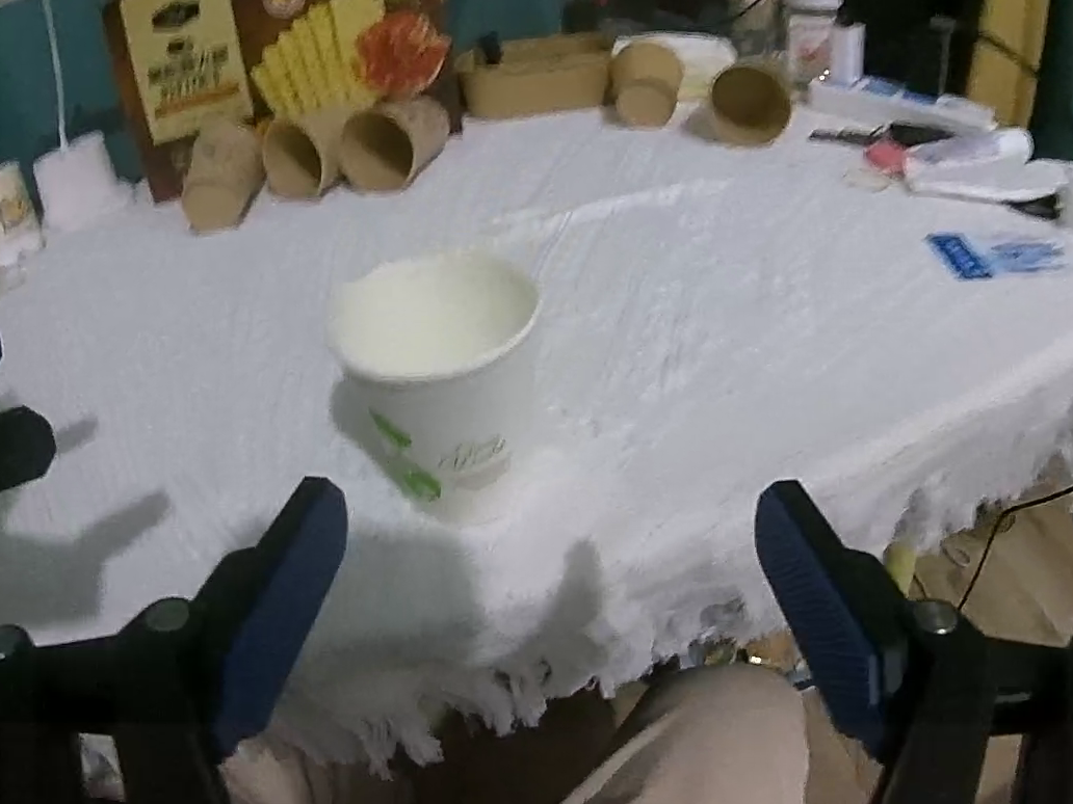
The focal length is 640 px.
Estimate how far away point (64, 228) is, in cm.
56.8
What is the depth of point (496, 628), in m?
0.228
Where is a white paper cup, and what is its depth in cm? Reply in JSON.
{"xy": [430, 342], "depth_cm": 25.6}
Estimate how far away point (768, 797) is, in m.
0.284
